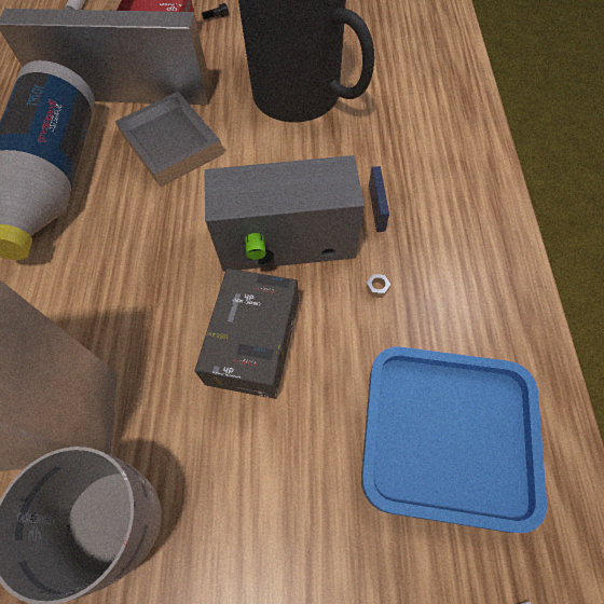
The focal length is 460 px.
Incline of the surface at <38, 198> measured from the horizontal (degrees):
66
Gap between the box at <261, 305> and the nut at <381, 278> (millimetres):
54
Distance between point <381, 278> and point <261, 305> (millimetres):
101
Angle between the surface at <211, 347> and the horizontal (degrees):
0
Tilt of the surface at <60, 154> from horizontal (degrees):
68
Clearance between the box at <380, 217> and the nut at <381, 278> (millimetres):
46
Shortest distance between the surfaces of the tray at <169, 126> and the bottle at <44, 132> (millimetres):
22
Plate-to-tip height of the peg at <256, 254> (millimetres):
14
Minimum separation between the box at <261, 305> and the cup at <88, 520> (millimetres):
67
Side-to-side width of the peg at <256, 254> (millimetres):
14
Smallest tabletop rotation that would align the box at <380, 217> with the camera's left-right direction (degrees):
86
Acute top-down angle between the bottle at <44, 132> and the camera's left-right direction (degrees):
90
